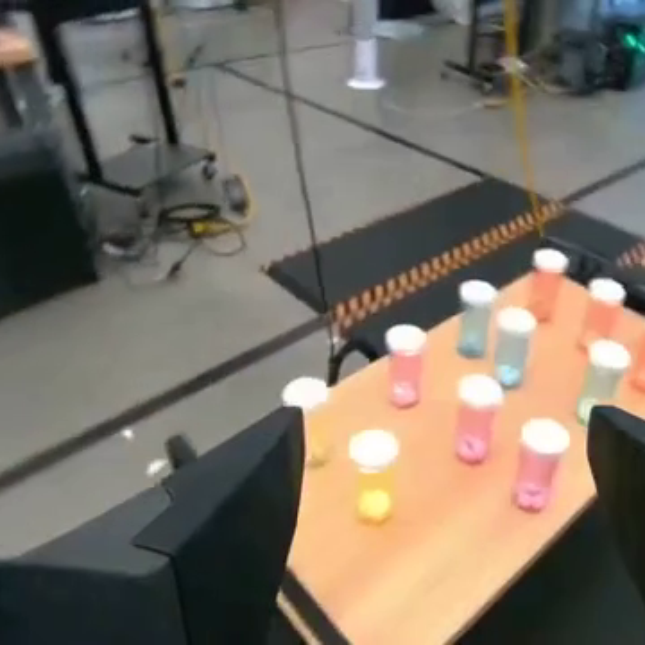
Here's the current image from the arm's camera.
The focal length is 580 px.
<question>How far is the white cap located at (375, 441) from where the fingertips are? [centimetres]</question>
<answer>My estimate: 23.4 cm.</answer>
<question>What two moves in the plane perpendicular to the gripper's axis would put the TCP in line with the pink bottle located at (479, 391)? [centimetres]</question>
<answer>Shift 3.8 cm to the right and 10.9 cm down.</answer>
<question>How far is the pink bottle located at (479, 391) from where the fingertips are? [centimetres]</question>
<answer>My estimate: 26.6 cm.</answer>
